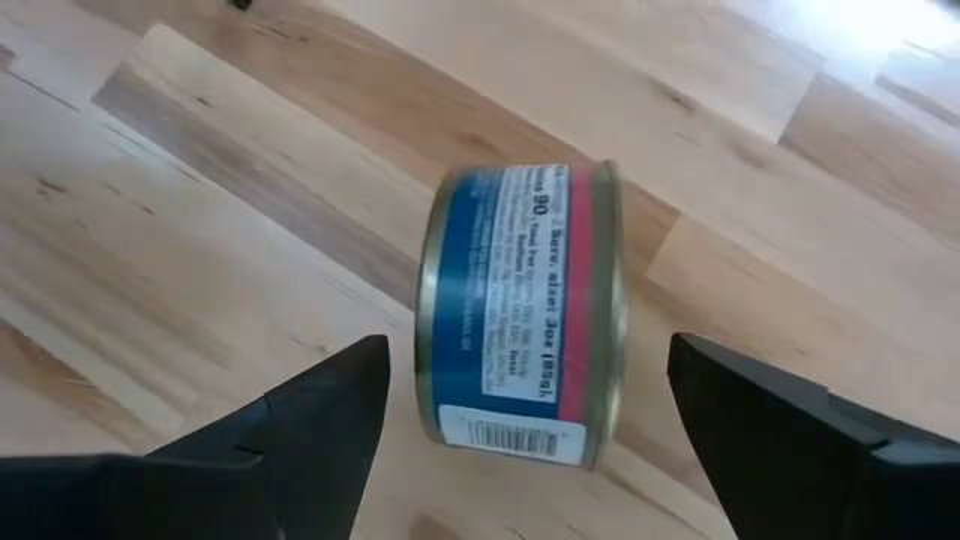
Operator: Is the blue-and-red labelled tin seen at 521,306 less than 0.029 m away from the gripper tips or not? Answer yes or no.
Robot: Yes
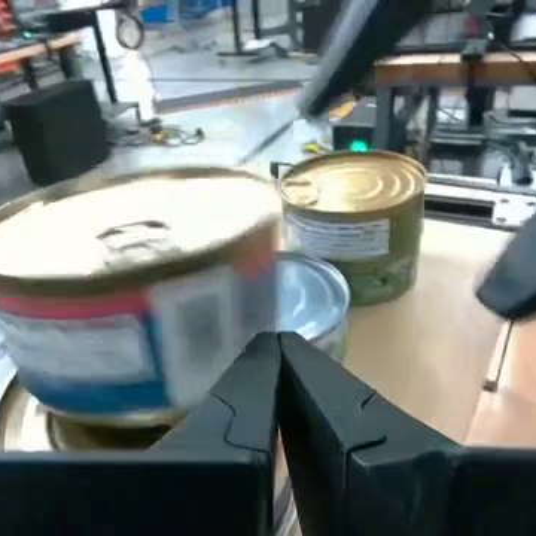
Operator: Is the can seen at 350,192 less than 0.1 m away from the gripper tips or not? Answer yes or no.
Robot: No
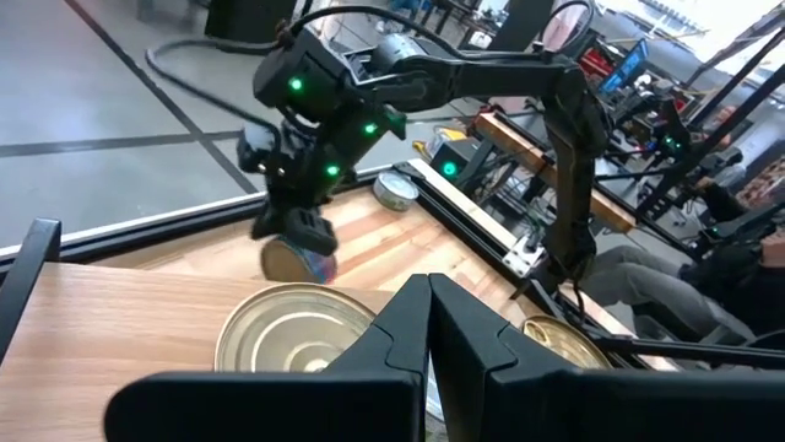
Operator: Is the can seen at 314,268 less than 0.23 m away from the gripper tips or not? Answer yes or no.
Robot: No
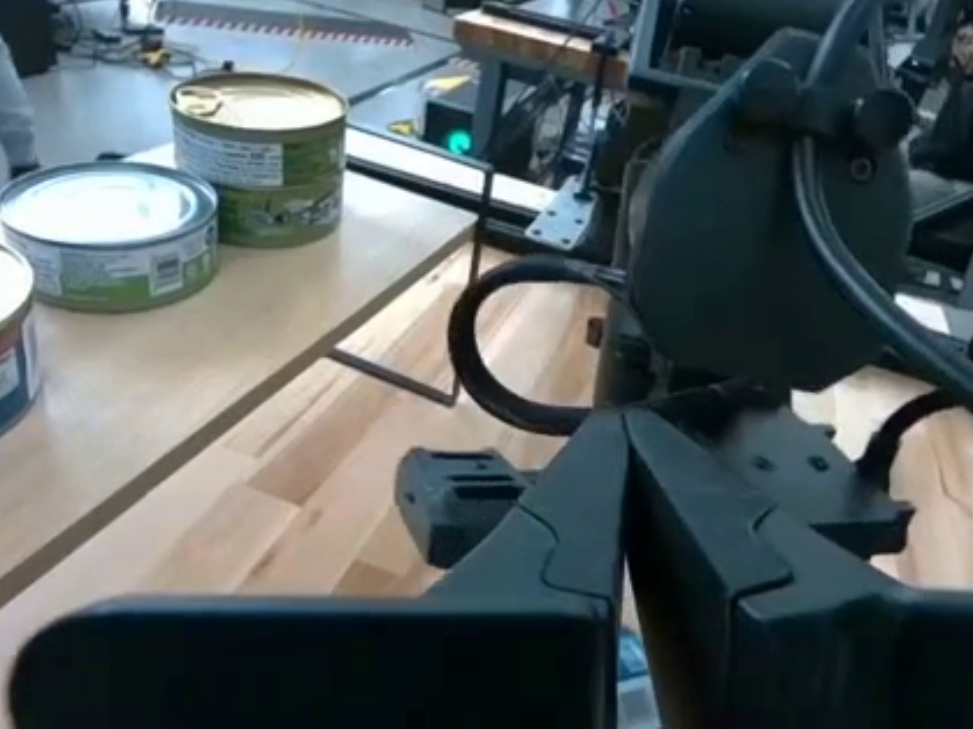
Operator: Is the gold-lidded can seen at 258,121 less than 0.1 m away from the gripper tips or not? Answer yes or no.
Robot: No
